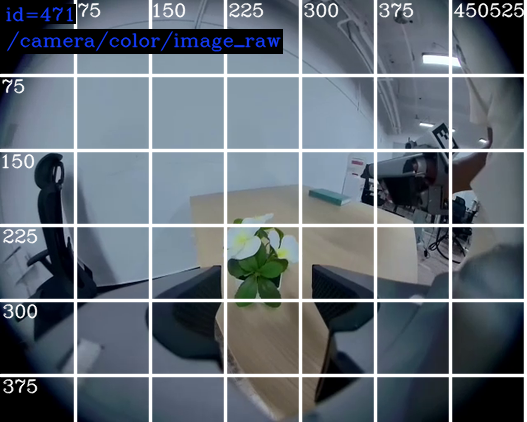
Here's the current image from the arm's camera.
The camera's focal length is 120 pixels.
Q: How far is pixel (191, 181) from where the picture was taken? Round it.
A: 0.73 meters from the camera.
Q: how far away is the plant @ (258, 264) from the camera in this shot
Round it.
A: It's 0.13 meters away.
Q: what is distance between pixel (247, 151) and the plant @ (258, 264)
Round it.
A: About 0.89 meters.
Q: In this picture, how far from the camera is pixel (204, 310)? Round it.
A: About 0.06 meters from the camera.
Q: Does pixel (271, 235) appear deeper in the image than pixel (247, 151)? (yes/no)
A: No.
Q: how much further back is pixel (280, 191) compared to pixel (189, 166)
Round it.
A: 0.21 meters, approximately.
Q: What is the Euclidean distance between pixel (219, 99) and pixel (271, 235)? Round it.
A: 0.94 meters or so.
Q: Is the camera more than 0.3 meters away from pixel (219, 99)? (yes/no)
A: Yes.
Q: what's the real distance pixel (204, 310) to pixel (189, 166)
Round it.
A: Best guess: 0.84 meters.
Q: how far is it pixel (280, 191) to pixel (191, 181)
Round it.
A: They're about 0.62 meters apart.
